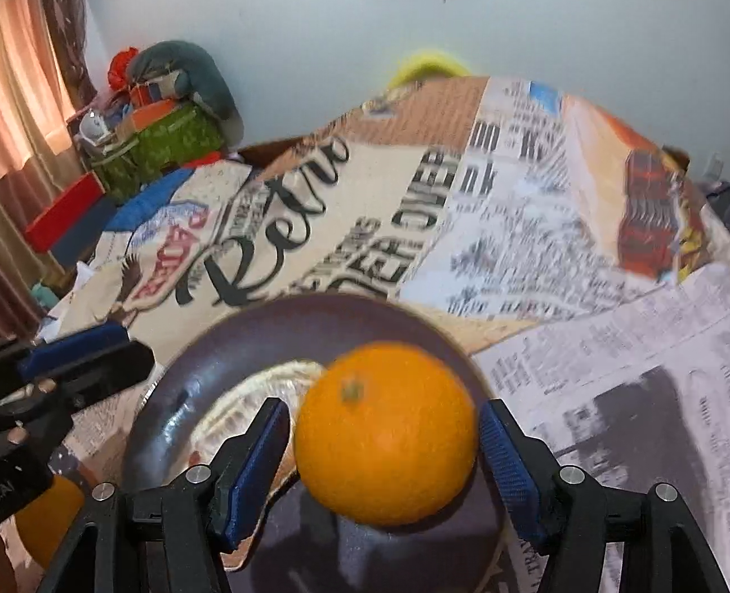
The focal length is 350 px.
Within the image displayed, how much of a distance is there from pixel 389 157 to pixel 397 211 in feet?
0.298

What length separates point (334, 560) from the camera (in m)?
0.113

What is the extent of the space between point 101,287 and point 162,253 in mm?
94

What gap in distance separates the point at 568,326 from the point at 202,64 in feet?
5.284

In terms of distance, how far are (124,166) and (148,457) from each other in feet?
5.071

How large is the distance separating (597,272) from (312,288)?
0.656 ft

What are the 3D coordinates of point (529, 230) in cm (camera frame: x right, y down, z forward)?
(13.3, -5.6, 25.9)

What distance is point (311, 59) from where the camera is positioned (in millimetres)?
1144

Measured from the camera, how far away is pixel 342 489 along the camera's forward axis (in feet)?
0.303

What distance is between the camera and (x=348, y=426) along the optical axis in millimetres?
95

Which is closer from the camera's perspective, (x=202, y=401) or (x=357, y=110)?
(x=202, y=401)

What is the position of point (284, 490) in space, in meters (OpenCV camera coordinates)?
(-0.038, 0.087, 0.138)

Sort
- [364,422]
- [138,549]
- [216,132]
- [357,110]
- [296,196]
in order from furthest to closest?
[216,132]
[357,110]
[296,196]
[364,422]
[138,549]

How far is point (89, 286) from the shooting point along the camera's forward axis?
0.311 m

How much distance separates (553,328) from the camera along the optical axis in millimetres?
172

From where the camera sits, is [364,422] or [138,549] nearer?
[138,549]

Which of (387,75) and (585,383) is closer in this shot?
(585,383)

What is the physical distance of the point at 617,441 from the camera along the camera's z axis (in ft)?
0.382

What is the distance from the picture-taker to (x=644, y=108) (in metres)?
0.852

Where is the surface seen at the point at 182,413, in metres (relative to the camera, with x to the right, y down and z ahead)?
(-0.102, 0.063, 0.166)

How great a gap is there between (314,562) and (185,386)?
11.9 centimetres

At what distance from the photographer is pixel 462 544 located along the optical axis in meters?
0.102

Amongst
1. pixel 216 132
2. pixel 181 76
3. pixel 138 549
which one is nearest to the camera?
pixel 138 549
